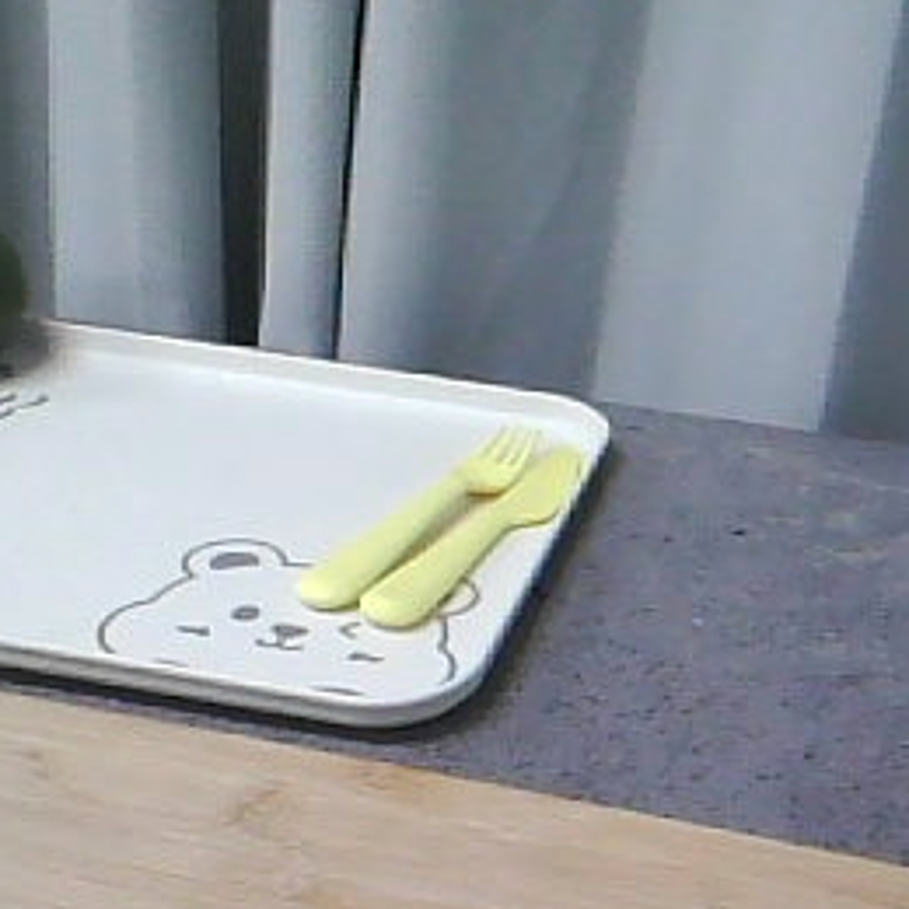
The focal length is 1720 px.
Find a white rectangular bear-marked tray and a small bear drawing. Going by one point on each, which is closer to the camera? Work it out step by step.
White rectangular bear-marked tray: pixel (103, 512), depth ≈ 62.3 cm
Small bear drawing: pixel (235, 624), depth ≈ 55.6 cm
Comparison: 55.6 < 62.3
Closer to the camera: small bear drawing
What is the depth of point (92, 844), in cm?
42.5
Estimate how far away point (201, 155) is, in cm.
77.1
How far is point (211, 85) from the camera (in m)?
0.764
